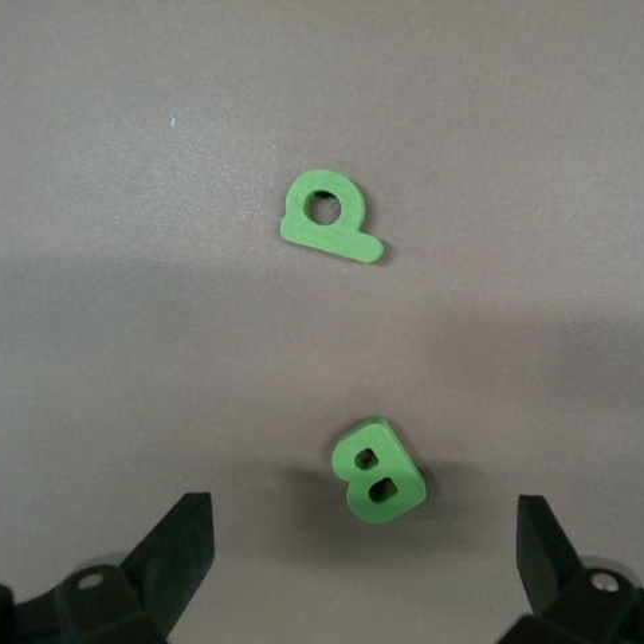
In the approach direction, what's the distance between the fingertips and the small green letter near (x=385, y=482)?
~12 mm
